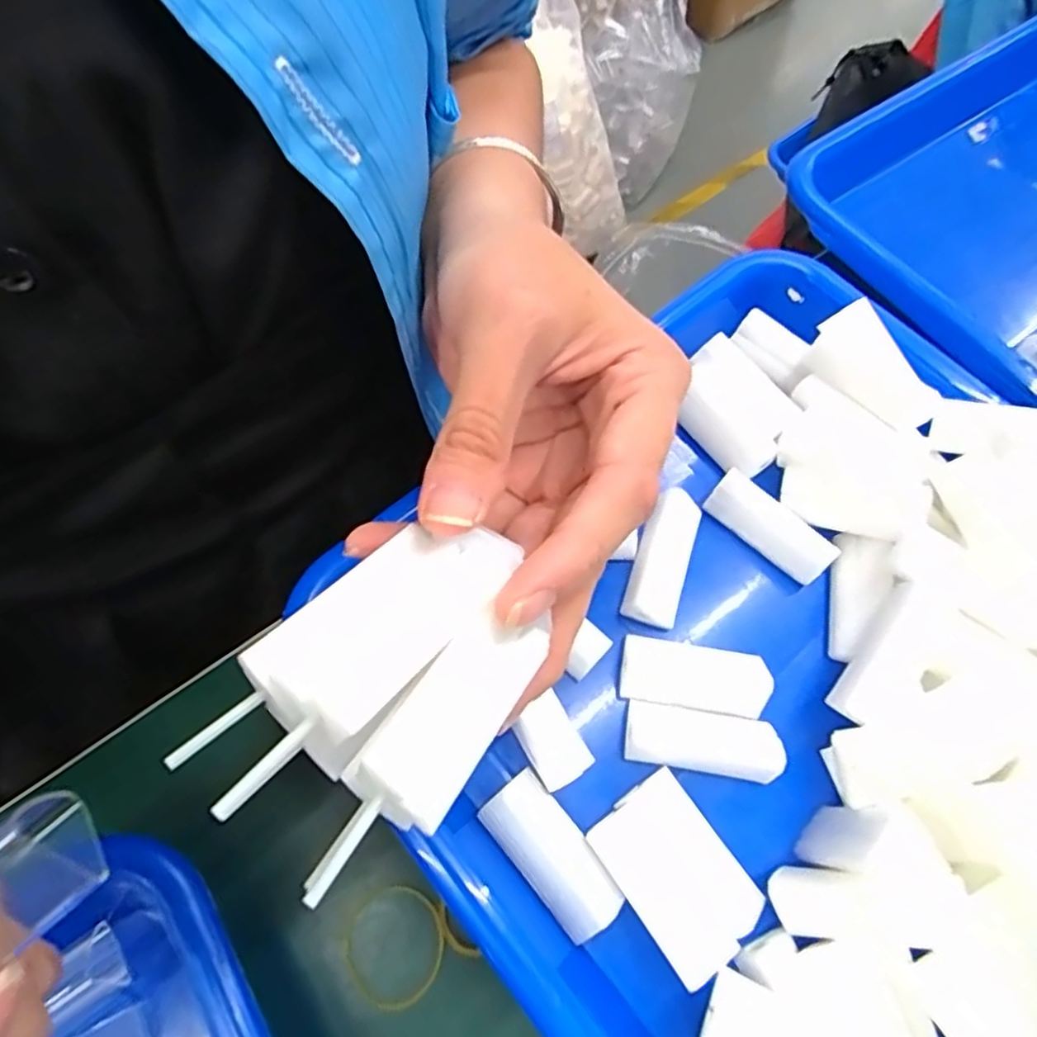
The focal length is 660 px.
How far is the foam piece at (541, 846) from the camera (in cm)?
19.1
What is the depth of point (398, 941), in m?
0.194
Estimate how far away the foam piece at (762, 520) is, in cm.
22.8
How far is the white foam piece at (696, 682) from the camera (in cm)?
21.4
